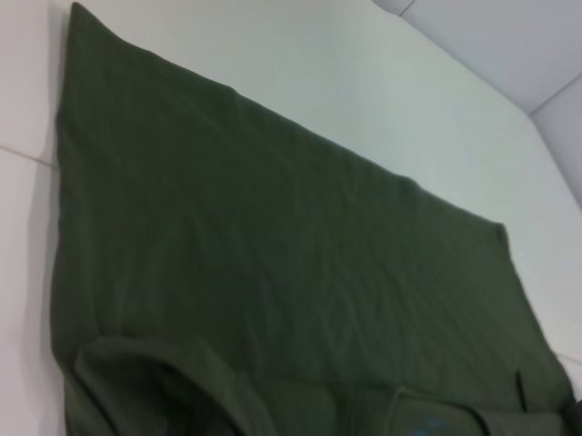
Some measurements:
distance from the shirt at pixel [274, 273] to pixel [555, 186] (centimeters)? 68.9 cm.
The shirt at pixel [274, 273] vs pixel [555, 186]: is the first one farther from the camera? No.
As seen in the photo, which lies farther from the camera: pixel [494, 390] or pixel [510, 173]? Pixel [510, 173].
How far off is pixel [513, 307] from whoever took this picture (centimeters)? 54.4 cm.
How far is pixel [346, 209] from where the picture was taken (centimeters)? 46.2 cm.
distance camera pixel [175, 268]
I need it in centimeters. 31.2 cm.
Pixel [538, 307] is how far from the camera (centimeters)? 59.6 cm.
